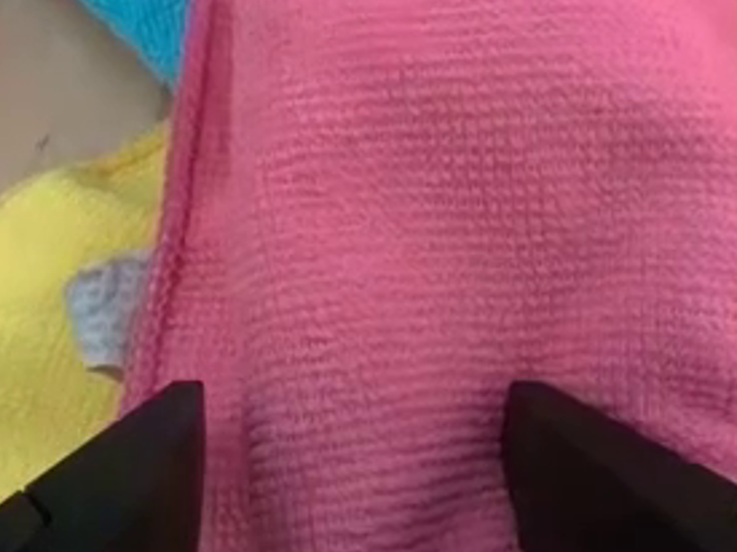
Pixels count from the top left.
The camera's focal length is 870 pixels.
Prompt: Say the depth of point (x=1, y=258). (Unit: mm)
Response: 139 millimetres

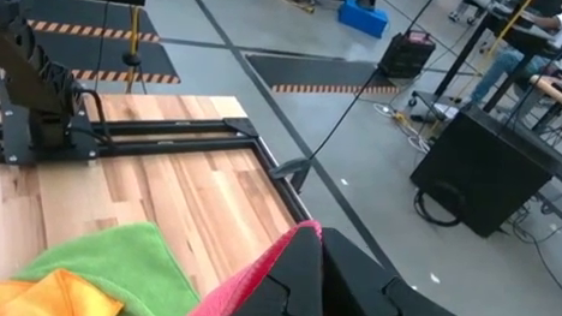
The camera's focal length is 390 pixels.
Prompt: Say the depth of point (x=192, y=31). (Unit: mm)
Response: 3271 millimetres

